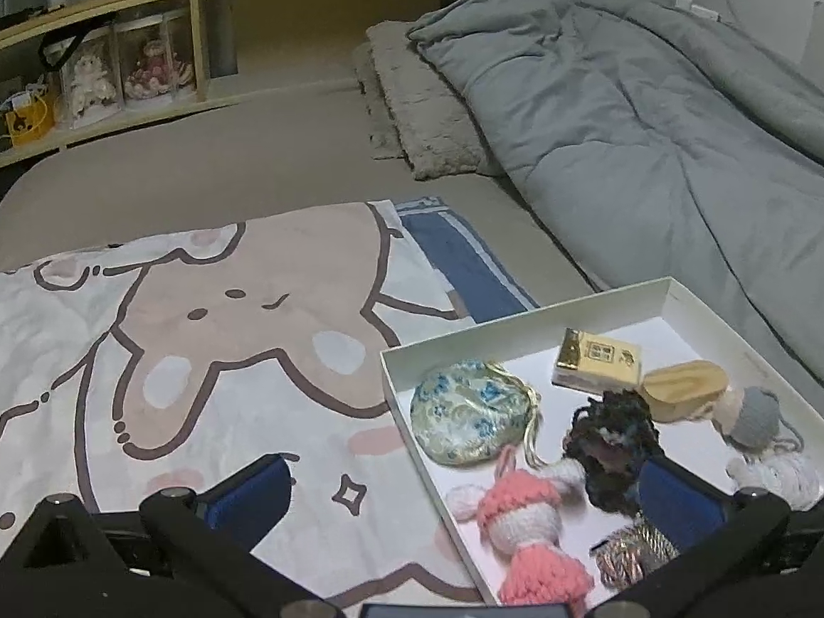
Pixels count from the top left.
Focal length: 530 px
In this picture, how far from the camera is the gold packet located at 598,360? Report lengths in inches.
around 17.5 in
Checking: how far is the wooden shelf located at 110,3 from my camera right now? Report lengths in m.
around 0.709 m
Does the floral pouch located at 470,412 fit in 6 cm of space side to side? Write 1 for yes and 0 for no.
0
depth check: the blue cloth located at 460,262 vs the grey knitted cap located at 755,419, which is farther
the blue cloth
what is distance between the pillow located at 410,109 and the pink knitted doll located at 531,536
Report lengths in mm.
around 716 mm
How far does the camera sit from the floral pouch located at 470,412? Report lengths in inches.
around 15.4 in
